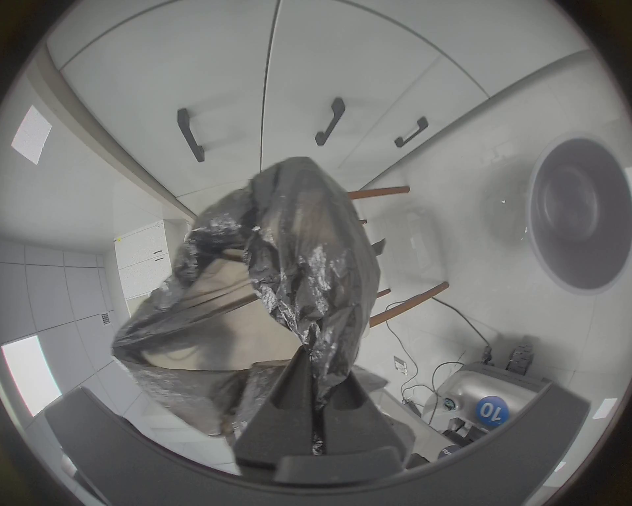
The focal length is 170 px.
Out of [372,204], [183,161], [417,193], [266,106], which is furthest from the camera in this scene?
[372,204]

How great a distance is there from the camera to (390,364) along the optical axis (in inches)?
39.50

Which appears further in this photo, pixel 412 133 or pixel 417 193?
pixel 417 193

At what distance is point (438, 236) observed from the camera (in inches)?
21.84

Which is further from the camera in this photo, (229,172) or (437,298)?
(437,298)

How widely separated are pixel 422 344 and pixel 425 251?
49.0 centimetres

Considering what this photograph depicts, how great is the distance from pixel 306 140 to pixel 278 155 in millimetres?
68

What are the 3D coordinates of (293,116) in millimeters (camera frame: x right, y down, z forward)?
(-38, -219, 229)

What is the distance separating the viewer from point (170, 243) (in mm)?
1494

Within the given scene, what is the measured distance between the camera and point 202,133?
195mm

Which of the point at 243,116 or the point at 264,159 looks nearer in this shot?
the point at 243,116

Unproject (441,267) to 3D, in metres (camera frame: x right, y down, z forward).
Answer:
(0.481, 0.054, 0.567)

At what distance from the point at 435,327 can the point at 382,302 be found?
362 millimetres

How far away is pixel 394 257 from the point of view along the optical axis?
80.5 cm

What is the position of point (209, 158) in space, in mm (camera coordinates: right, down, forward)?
(-199, -176, 260)

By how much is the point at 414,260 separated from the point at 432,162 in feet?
1.327

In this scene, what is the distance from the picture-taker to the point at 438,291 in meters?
0.532

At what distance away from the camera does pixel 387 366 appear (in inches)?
41.30

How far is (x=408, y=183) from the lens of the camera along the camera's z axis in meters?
0.616

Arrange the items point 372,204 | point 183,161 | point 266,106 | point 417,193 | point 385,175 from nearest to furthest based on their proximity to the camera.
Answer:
point 266,106, point 183,161, point 417,193, point 385,175, point 372,204

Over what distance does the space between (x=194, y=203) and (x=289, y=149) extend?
0.998ft

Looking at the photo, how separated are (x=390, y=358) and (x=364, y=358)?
17.80 inches

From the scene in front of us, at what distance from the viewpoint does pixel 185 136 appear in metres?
0.166
